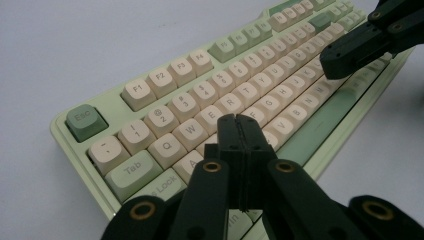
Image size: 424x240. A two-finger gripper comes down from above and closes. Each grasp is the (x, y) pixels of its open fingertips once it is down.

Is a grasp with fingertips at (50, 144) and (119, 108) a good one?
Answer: Yes

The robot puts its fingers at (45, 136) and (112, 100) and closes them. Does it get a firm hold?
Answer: Yes

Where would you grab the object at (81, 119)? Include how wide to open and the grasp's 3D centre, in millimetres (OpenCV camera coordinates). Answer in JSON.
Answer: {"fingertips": [[51, 138], [117, 110]], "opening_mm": 40, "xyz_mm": [-78, 2, 135]}

